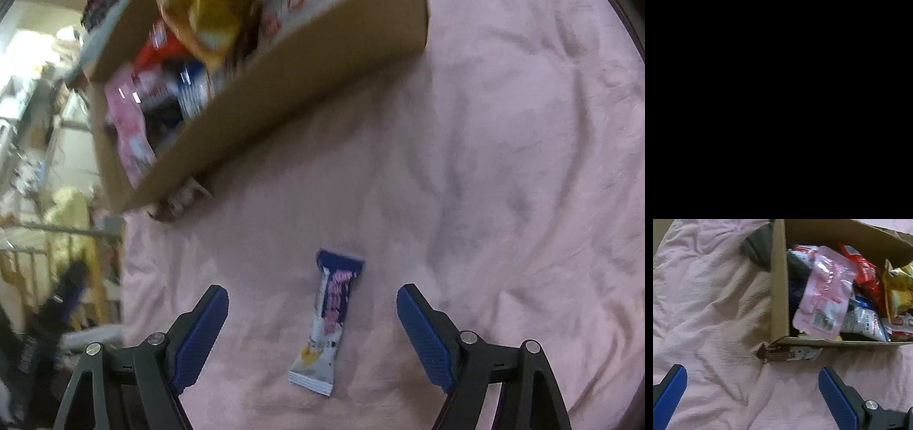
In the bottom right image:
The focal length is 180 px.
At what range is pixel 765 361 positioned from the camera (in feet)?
0.754

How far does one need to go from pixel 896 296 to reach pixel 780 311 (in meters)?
0.178

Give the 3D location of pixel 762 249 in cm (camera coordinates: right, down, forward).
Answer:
(-3.5, -14.2, 31.8)

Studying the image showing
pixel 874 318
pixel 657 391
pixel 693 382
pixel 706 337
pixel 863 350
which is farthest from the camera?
pixel 863 350

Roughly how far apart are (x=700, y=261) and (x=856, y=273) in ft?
0.882

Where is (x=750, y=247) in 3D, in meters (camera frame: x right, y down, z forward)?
(-0.060, -0.147, 0.317)

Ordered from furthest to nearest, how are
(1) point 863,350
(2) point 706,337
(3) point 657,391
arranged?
(1) point 863,350, (2) point 706,337, (3) point 657,391

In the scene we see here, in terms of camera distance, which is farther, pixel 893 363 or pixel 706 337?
pixel 893 363

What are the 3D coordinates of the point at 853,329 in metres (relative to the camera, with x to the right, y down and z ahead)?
(0.100, 0.008, 0.242)

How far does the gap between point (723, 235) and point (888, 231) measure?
39.3 cm

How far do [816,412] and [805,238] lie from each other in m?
0.265

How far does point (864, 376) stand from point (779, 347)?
0.151 m

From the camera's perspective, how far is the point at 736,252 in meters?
0.328

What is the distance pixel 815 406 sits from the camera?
0.714 feet

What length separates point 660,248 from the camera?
10.80 inches

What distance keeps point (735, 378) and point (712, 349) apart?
1.87 inches

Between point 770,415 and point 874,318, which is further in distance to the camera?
point 874,318

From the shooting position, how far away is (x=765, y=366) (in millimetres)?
226

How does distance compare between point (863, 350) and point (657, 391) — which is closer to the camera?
point (657, 391)

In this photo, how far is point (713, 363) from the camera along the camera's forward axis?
0.208 m

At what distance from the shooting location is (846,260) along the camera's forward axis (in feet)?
0.707

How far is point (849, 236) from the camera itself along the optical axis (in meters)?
0.266

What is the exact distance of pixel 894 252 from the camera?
292 millimetres
